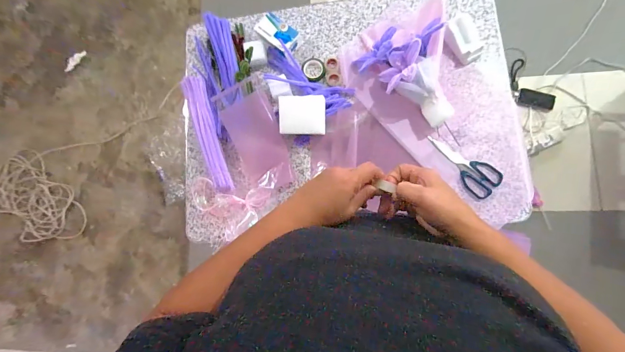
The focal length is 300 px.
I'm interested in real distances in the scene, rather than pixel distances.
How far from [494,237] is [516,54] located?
1426 millimetres

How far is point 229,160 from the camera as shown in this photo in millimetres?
754

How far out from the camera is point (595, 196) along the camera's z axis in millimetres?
1271

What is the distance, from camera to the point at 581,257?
125.2cm

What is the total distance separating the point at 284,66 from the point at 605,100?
4.611ft

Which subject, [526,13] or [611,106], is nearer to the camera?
[611,106]

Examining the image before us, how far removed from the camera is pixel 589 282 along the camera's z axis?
1.248 m

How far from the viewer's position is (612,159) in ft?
4.143

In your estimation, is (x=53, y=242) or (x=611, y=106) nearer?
(x=611, y=106)

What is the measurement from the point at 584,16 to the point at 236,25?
5.127ft

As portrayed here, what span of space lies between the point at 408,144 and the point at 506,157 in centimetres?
21.4

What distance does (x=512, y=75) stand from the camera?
135.5cm

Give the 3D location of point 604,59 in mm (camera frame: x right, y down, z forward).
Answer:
(1265, -503, 1310)

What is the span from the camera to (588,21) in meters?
1.355

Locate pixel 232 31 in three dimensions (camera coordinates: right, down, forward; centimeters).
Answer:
(-21.2, -38.1, 79.9)

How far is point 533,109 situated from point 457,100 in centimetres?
87.9

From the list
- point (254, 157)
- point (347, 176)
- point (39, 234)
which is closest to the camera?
point (347, 176)

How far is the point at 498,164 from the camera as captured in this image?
2.221 feet

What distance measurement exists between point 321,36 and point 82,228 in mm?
1704

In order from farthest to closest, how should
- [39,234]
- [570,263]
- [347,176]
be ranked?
[39,234], [570,263], [347,176]

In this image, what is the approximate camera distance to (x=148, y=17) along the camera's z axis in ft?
5.562

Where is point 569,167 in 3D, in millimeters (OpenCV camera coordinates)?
(1115, -37, 1310)

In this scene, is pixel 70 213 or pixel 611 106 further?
pixel 70 213
